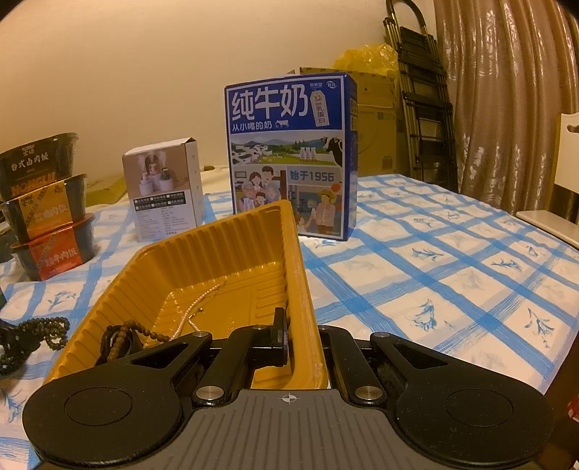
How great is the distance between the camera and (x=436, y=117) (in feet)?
4.597

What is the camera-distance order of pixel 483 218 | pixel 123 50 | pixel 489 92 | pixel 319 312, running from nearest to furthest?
pixel 319 312 → pixel 483 218 → pixel 123 50 → pixel 489 92

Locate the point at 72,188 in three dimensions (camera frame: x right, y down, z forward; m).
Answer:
(-0.400, -0.114, 0.372)

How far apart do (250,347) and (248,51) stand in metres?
1.423

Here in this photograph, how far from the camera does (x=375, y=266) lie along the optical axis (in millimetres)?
372

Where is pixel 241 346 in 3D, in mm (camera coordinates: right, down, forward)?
(-15, 31, 82)

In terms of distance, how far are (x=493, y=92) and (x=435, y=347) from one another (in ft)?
5.509

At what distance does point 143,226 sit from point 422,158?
1.508m

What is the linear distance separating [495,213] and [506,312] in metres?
0.489

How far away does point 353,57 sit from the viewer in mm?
1050

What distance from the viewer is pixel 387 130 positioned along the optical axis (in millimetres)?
904

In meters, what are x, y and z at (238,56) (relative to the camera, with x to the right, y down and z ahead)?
(-0.248, -0.948, 1.059)

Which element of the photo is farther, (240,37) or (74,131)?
(240,37)

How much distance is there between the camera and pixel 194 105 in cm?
109.4

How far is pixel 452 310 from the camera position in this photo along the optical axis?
26.8 cm

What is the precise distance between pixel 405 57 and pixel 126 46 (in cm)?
151.9

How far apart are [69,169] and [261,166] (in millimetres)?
382

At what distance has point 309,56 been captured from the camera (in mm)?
1164

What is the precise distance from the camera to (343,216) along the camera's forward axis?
1.446ft

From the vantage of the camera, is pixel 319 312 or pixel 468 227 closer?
pixel 319 312

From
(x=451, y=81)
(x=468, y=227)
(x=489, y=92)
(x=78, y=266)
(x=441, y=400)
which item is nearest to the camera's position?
(x=441, y=400)

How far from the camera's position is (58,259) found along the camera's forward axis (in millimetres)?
377

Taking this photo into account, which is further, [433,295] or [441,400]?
[433,295]
